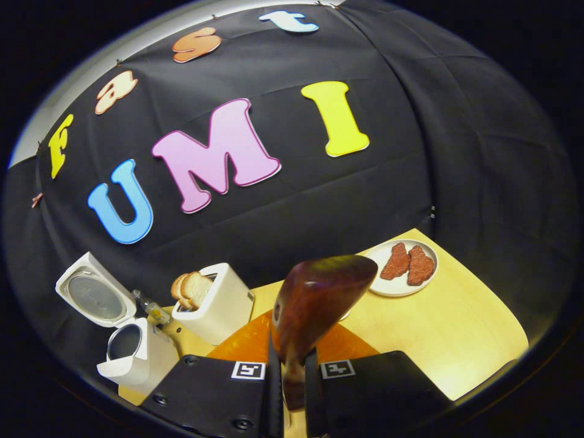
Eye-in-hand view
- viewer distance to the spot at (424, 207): 736 millimetres
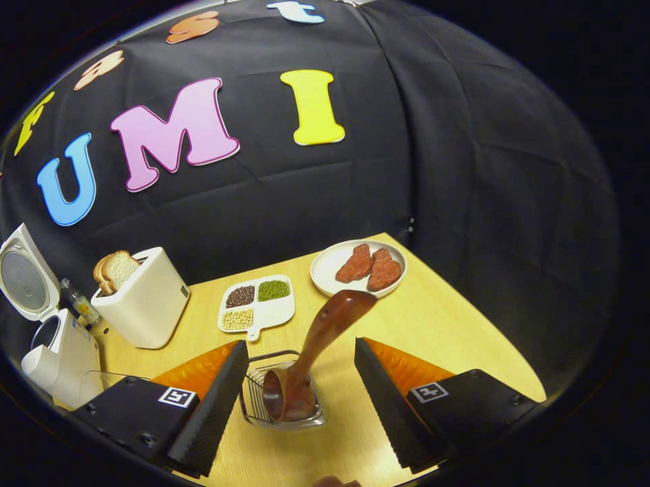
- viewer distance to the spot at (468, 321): 273 millimetres
